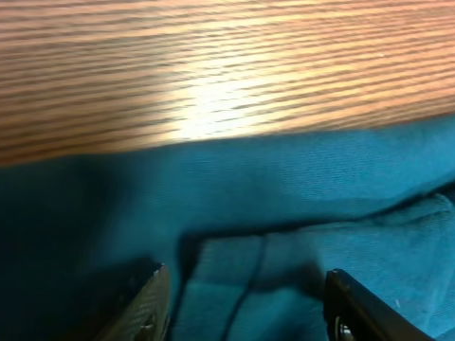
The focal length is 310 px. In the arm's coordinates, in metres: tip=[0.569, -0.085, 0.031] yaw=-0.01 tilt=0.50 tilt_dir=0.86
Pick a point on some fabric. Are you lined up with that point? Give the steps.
Fabric: pixel (409, 204)
Where the gripper would land: (224, 252)
Offset right in the picture ≈ 0.093 m
Offset up in the picture ≈ 0.014 m
Picture right, in the arm's axes = (cos(yaw), sin(yaw)) = (cos(-0.01), sin(-0.01)) = (1.000, -0.010)
Picture up, in the arm's axes = (-sin(yaw), cos(yaw)) = (0.010, 1.000)
Move = offset right · picture right + offset up · picture up = 0.093 · (1.000, -0.010) + 0.014 · (0.010, 1.000) = (0.093, 0.013) m
Target = tip + move = (0.569, -0.085) + (0.093, 0.013) = (0.662, -0.072) m
Distance to move = √(0.093² + 0.013²) = 0.094 m
Lined up (within 0.02 m)? 0.094 ≥ 0.02, so no
